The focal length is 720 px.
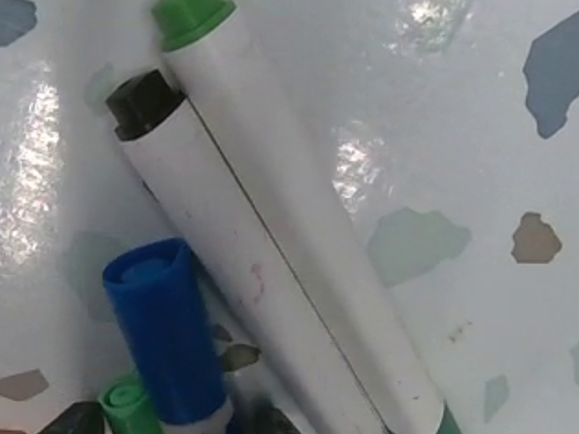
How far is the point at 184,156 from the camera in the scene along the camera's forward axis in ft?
0.380

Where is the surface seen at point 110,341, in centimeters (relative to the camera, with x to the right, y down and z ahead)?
(-3.5, 2.4, 13.7)

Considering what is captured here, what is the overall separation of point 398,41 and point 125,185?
51 millimetres

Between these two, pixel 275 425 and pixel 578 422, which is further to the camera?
pixel 578 422

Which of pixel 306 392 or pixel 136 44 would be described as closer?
pixel 136 44

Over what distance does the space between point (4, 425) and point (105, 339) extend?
0.105ft

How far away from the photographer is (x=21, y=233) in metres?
0.126

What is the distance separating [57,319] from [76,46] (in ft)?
0.170

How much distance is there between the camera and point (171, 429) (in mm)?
131

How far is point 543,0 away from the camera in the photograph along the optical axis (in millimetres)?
119

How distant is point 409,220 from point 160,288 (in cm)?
4.6

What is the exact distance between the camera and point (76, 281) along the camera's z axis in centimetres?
13.1

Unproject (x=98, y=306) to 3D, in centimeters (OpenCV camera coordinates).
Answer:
(-3.7, 1.7, 13.3)

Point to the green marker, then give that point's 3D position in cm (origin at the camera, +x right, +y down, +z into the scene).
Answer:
(306,248), at (0.3, 0.6, 12.6)

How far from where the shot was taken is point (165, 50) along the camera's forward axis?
112 mm

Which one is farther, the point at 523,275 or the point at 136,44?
the point at 523,275

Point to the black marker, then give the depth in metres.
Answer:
(253, 266), 0.125 metres

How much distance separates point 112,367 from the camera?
5.47 inches

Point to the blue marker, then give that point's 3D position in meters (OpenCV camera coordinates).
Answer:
(163, 312), at (-0.021, 0.016, 0.119)

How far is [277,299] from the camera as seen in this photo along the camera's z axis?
0.128 m
